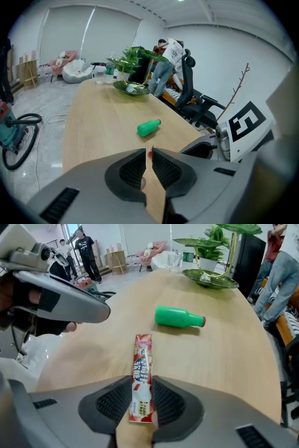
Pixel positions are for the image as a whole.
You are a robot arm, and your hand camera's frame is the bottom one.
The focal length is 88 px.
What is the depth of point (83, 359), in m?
0.141
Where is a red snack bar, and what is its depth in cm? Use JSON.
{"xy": [141, 356], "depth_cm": 12.2}
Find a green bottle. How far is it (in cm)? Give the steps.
Position in the image: (178, 317)
Edges: (178, 328), (181, 308)
Apparent size = √((181 - 178)² + (328 - 308)²) = 20 px
Physical size ≈ 3.5 cm
Distance = focal length × physical size / apparent size = 88 × 3.5 / 20 = 15.4 cm
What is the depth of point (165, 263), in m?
1.943
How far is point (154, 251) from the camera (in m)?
1.846
